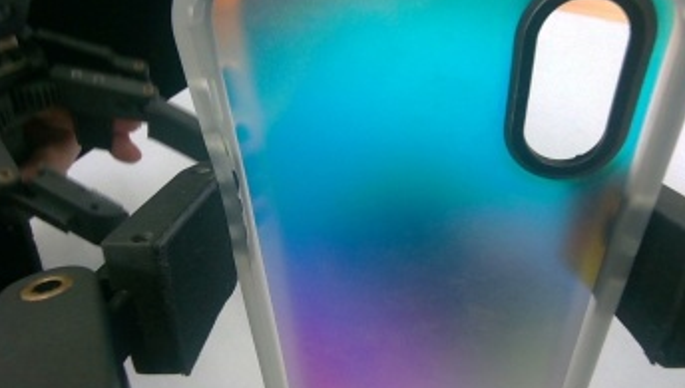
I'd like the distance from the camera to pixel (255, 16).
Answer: approx. 68 mm
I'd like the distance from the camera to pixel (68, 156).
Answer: approx. 256 mm
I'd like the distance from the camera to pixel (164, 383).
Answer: approx. 278 mm
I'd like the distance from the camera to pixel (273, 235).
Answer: approx. 87 mm
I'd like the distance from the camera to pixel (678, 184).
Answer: approx. 244 mm
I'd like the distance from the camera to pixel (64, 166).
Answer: approx. 256 mm
